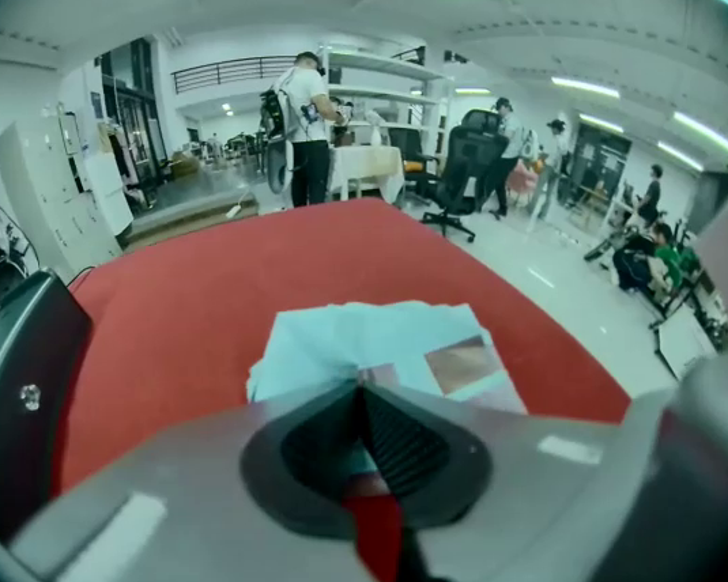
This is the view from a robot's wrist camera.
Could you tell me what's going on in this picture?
A gripper reaches over a red surface with a pile of pale blue sheet-like items on it, while several people stand or sit in a bright, white-walled workspace behind.

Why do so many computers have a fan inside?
The fan moves air over hot parts to keep them from overheating.

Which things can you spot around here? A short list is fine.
red-covered table, pale blue sheets, office chairs, shelves, people

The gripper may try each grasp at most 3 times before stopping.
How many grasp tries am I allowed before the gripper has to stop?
3 tries

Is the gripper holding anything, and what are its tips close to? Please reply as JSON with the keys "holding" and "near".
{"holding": "nothing clearly visible", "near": "pile of pale blue, flat sheet-like items"}

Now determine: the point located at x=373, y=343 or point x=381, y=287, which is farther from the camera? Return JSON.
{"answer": "point x=381, y=287"}

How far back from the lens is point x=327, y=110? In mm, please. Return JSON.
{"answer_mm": 1142}

